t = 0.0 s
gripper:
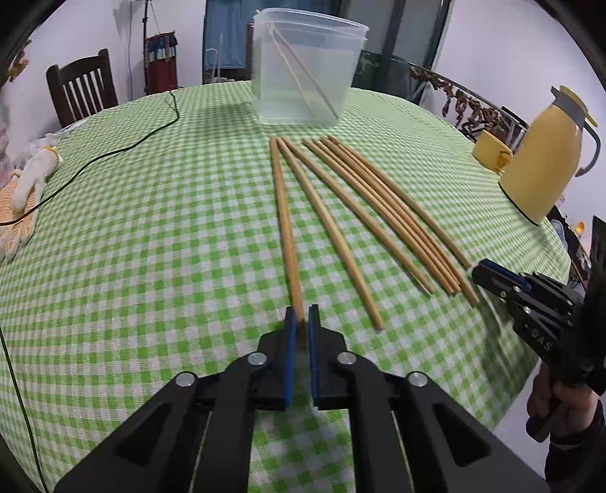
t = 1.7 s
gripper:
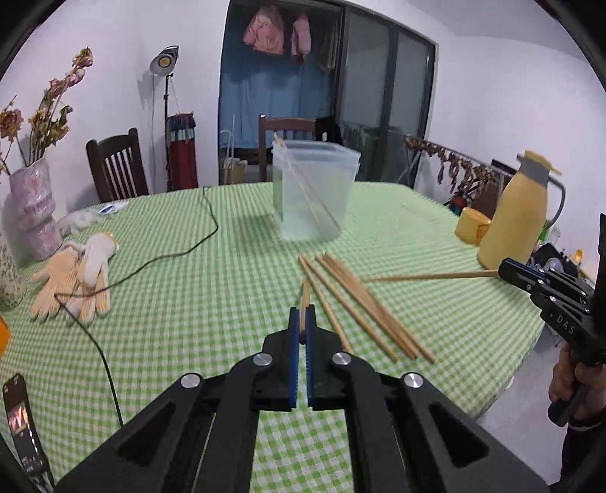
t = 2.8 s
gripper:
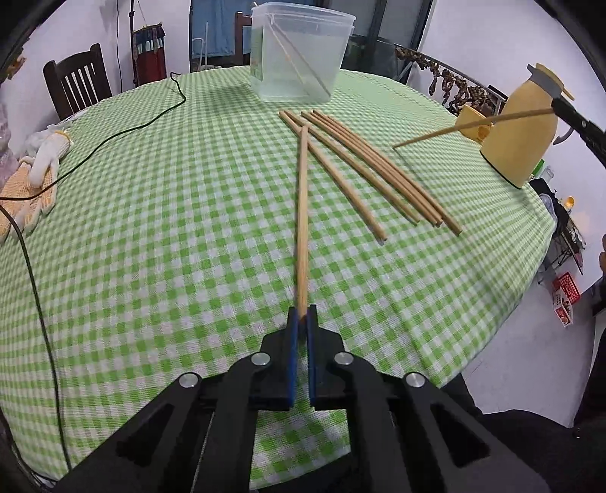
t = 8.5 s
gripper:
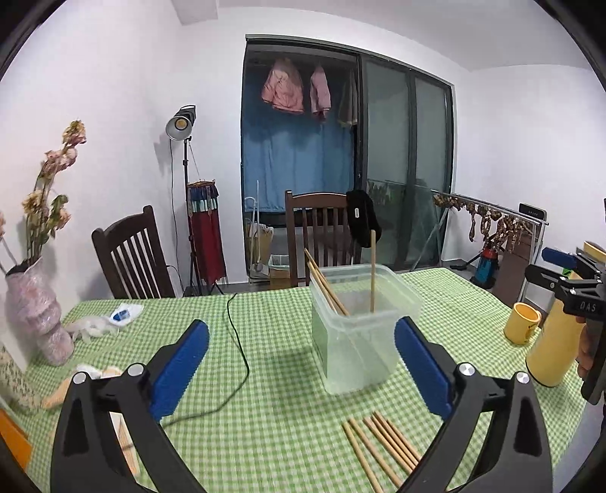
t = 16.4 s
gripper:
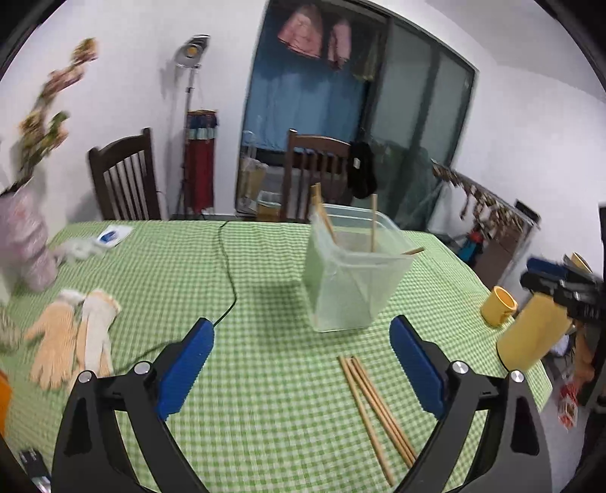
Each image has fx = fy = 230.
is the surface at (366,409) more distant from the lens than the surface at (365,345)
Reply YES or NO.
NO.
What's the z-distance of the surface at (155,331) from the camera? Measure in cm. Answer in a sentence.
The surface at (155,331) sits about 31.6 cm away.
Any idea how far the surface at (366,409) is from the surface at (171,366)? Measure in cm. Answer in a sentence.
The distance is about 31.7 cm.
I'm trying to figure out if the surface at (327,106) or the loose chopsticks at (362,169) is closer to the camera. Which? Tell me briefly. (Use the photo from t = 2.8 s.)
Looks like the loose chopsticks at (362,169).
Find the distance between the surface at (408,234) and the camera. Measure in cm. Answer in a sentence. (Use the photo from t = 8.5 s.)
I'd estimate 242.0 cm.
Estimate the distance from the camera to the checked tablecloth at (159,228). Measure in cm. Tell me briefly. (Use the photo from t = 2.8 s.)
Maybe 15.5 cm.
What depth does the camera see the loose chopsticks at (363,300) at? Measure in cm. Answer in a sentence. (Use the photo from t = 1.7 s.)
It's about 32.7 cm away.
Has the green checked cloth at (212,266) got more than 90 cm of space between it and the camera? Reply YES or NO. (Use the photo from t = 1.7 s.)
NO.
